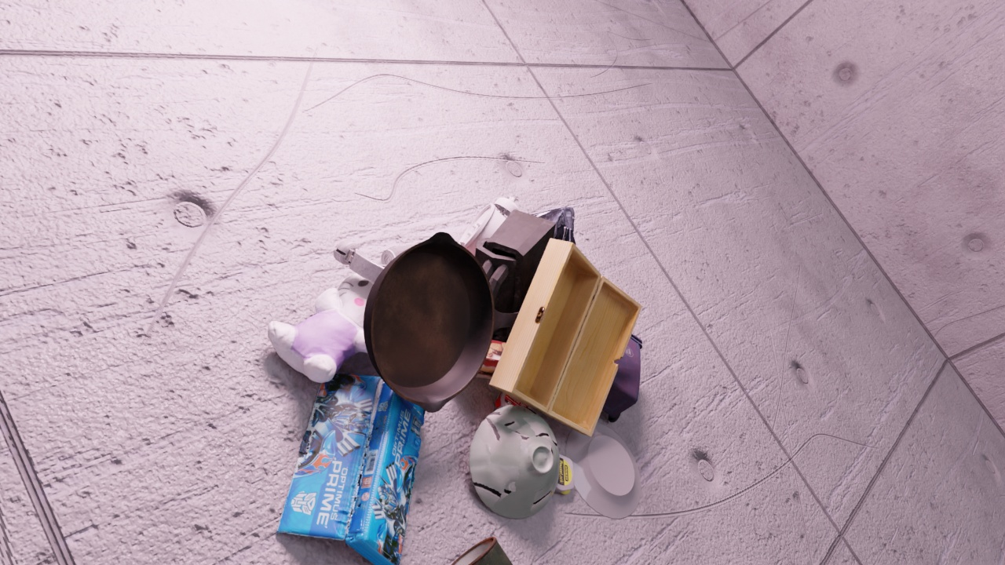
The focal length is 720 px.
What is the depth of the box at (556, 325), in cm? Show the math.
Opposite edges: (576, 246), (512, 398)
Actual span: about 26.8 cm
Span in the image = sqrt((576 - 512)^2 + (398 - 246)^2) = 165 px
Distance from the camera = focal length * actual span / span in the image = 720 * 26.8 / 165 = 116.9 cm
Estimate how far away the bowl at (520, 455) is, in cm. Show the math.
Opposite edges: (514, 405), (514, 519)
Actual span: about 17.1 cm
Span in the image = 519 - 405 = 114 px
Distance from the camera = focal length * actual span / span in the image = 720 * 17.1 / 114 = 108.0 cm
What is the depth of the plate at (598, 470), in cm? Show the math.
Opposite edges: (598, 423), (624, 517)
Actual span: about 16.9 cm
Span in the image = sqrt((624 - 598)^2 + (517 - 423)^2) = 98 px
Distance from the camera = focal length * actual span / span in the image = 720 * 16.9 / 98 = 124.2 cm
